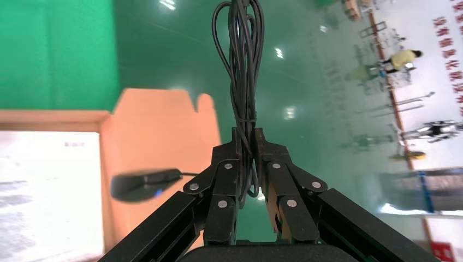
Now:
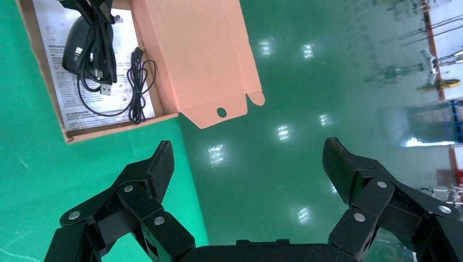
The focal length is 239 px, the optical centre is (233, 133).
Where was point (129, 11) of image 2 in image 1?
[95, 133]
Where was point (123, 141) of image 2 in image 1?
out of view
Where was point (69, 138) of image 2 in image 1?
out of view
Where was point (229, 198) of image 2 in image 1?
out of view
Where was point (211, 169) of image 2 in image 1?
out of view
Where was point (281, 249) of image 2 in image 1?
on the gripper
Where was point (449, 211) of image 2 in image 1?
on the gripper
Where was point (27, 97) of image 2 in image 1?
out of view
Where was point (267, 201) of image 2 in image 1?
out of view
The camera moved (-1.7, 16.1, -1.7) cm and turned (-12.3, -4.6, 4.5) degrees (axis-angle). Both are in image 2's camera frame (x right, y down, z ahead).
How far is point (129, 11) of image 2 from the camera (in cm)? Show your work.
Same point in image 1: (95, 133)
Lens distortion: small
Without the rotation = (95, 133) rotated by (12.3, 4.6, -4.5) degrees = (116, 92)
Shift in y = 92 − 11 = 81 px
Pixels from centre = 92 − 133 = -41 px
Depth = (focal length × move down − pixels from centre × move ahead) ÷ shift = (239 × 16.1 − (-41) × (-1.7)) ÷ 81 = (3847.9 − 69.7) ÷ 81 = 3778.2 ÷ 81 = 46.6 cm
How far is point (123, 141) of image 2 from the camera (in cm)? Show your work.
Same point in image 1: out of view, so can't triangulate
Estimated depth ≈ 42.5 cm
